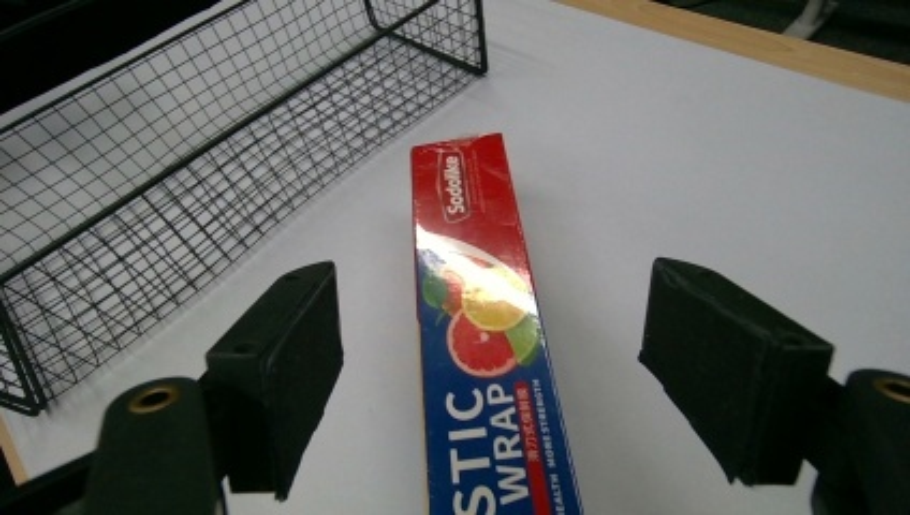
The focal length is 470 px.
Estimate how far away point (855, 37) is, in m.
1.51
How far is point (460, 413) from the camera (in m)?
0.17
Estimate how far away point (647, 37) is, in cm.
38.2
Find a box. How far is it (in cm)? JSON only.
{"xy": [501, 471], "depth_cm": 16.1}
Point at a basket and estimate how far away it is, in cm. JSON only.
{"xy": [142, 166], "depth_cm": 37.3}
